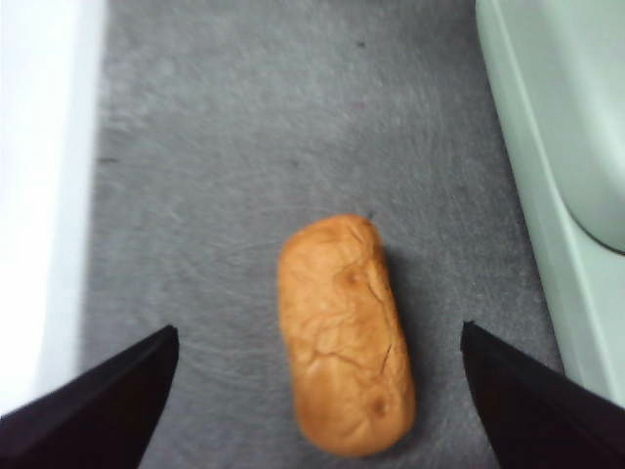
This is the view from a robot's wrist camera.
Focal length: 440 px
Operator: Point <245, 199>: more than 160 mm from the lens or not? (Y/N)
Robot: Y.
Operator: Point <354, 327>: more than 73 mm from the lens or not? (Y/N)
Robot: Y.
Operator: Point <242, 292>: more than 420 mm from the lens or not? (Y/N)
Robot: N.
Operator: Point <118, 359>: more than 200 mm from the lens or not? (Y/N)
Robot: N.
